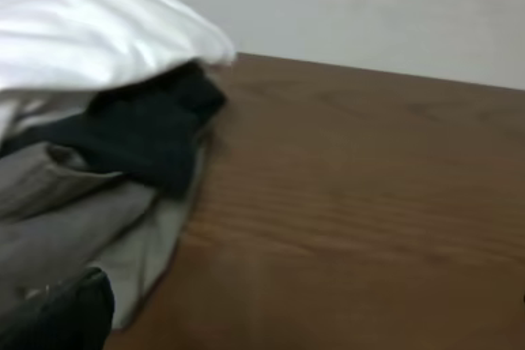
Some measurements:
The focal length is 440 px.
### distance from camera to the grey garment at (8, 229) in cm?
Close to 22 cm.

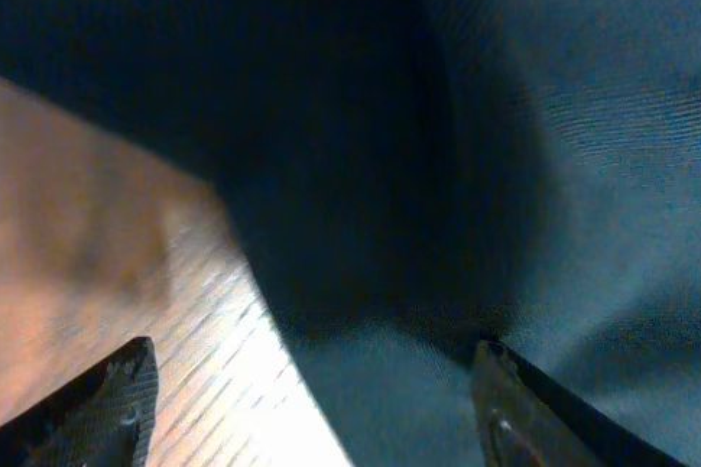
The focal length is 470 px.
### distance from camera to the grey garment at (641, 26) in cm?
Close to 9 cm.

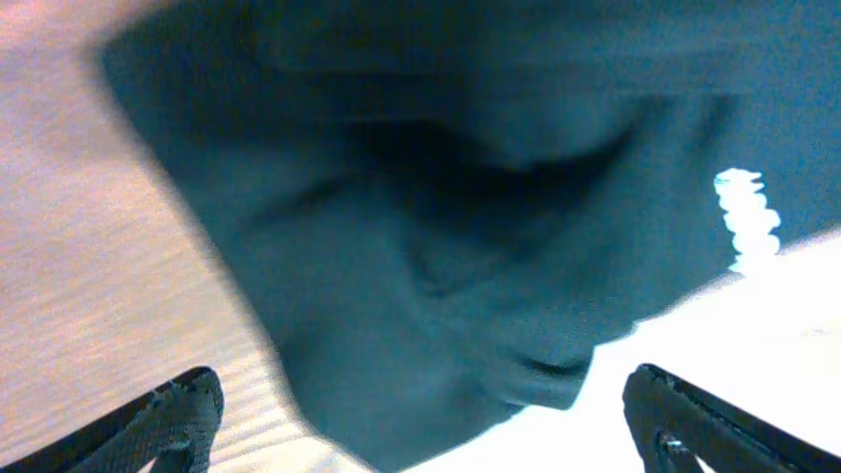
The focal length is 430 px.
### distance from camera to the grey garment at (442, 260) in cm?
Close to 16 cm.

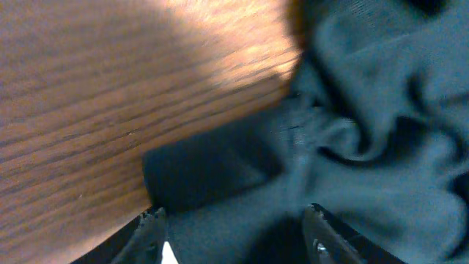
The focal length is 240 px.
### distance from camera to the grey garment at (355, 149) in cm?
Close to 13 cm.

